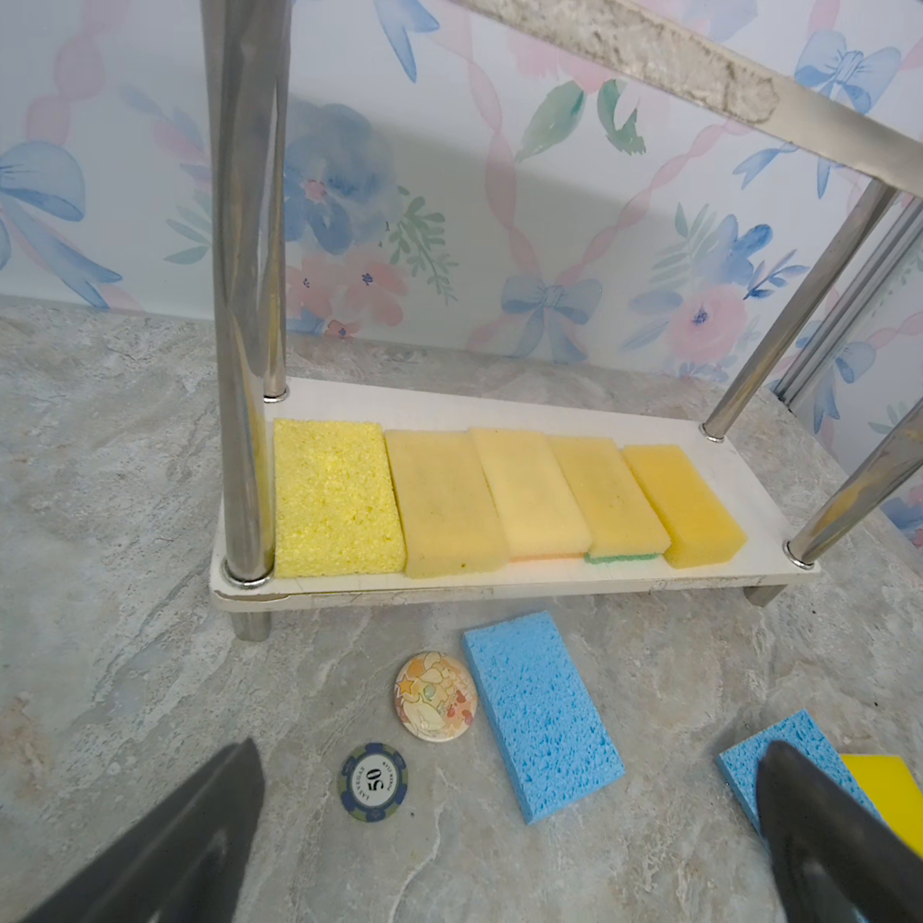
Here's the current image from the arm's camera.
(1) Is the gripper going to be short of the poker chip near (373, 774) even after moving 23 centimeters in the direction it points? (yes/no)
Solution: No.
(2) Compute the depth of the bright yellow sponge near (337, 524) in camera coordinates. Answer in cm. Tell me briefly.
Solution: Looks like 32.4 centimeters.
(3) Is the bright yellow sponge near (337, 524) further left than the gripper is? (yes/no)
Solution: Yes.
(4) am i left of the blue sponge near (562, 761)
(yes/no)
Solution: Yes.
(5) Along the gripper's pointing direction, would the blue sponge near (562, 761) lie beyond a 20 centimeters advance? (yes/no)
Solution: No.
(6) Relative to my fingertips, how far to the side is the poker chip near (373, 774)? Answer in cm. Tell me briefly.
Solution: 7.8 centimeters left.
